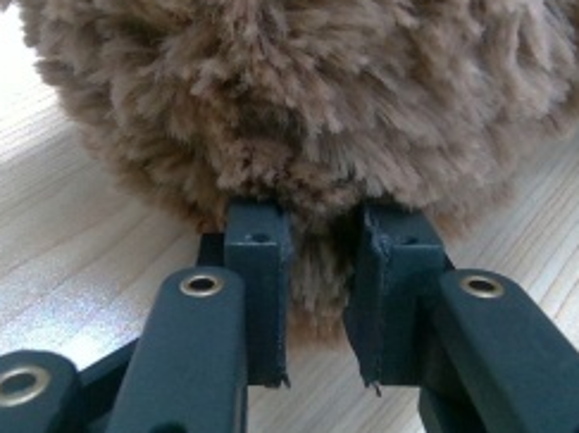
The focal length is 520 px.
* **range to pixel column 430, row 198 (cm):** 10
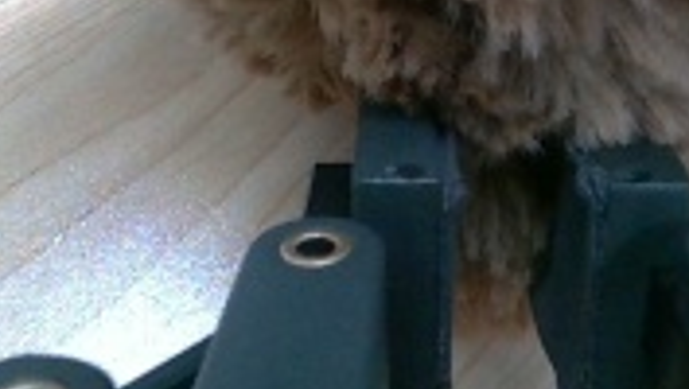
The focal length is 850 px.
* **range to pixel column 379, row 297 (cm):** 7
